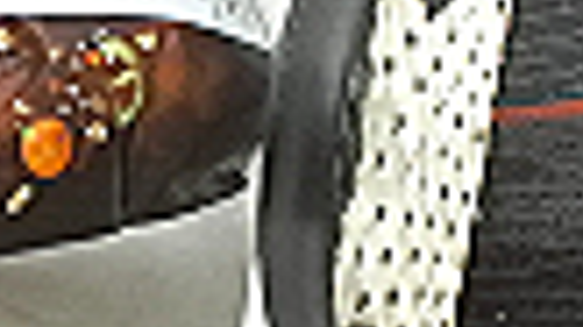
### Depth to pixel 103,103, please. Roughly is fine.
about 24 cm

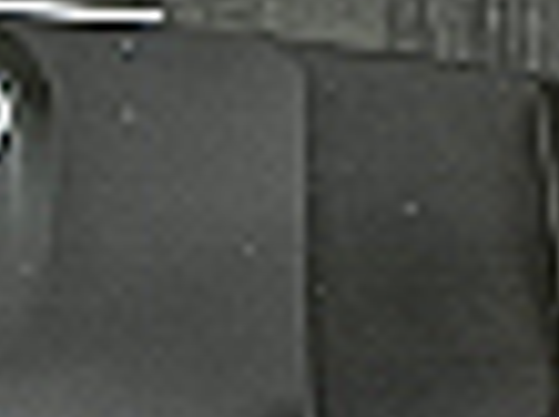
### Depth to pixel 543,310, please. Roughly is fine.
about 54 cm

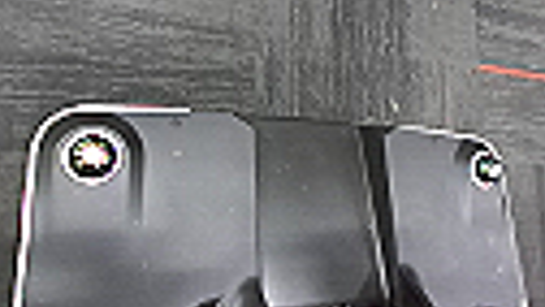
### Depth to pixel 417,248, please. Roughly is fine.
about 52 cm

